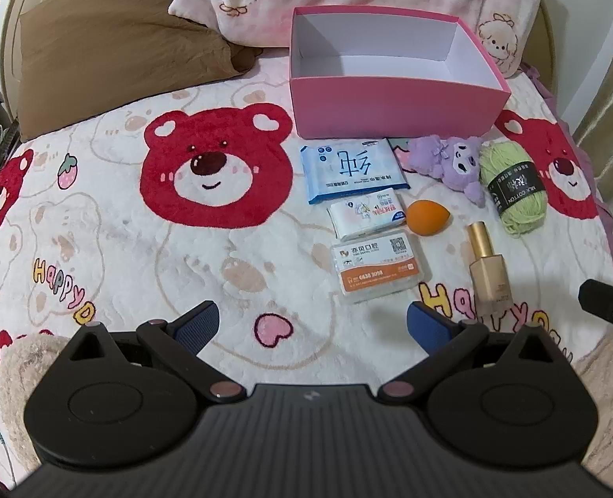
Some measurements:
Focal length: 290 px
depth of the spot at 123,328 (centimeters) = 29.0
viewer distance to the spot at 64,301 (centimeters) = 30.1
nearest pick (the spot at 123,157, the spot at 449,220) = spot at 449,220
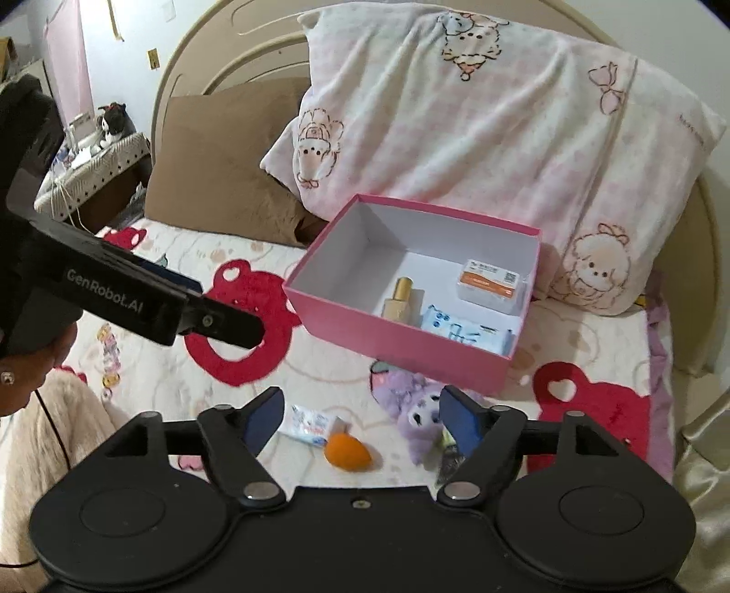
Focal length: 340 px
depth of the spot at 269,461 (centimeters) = 37.8
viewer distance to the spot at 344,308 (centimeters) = 37.5
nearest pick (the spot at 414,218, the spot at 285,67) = spot at 414,218
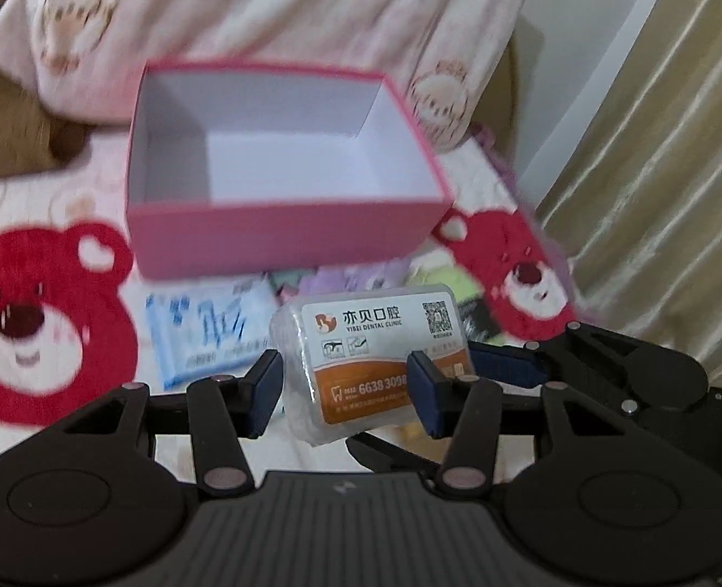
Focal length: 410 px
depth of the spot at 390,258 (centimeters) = 44.0
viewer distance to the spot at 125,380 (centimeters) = 30.3
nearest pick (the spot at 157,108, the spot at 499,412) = spot at 499,412
